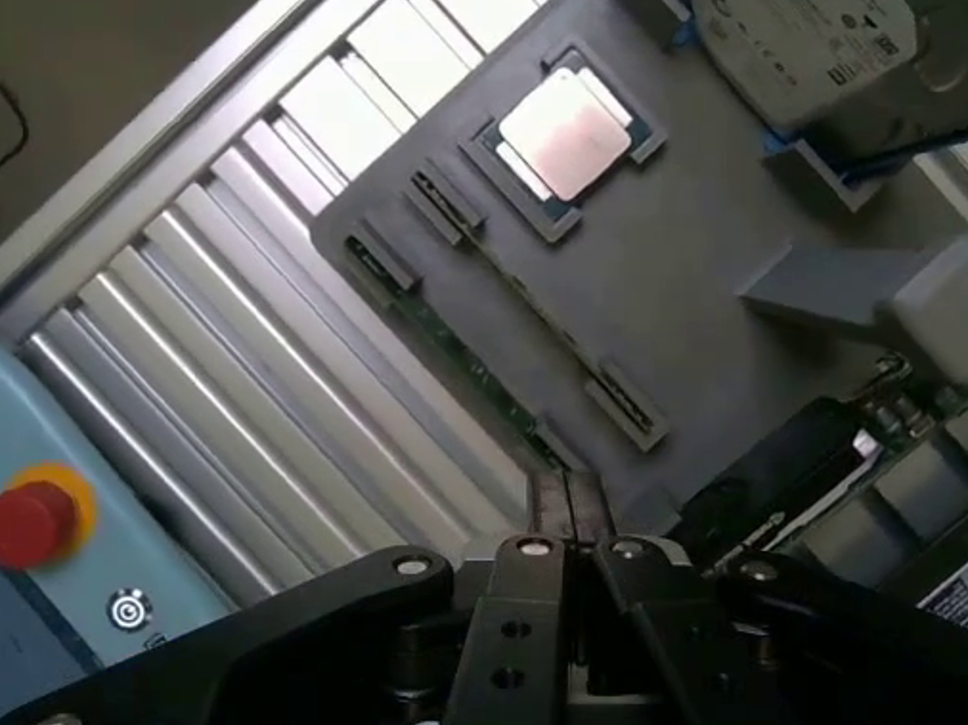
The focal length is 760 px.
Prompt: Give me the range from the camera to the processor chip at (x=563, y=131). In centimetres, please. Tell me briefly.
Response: The distance between the lens and the processor chip at (x=563, y=131) is 29.8 cm.

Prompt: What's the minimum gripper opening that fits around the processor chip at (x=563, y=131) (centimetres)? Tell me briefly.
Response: The width of the processor chip at (x=563, y=131) is 3.9 cm.

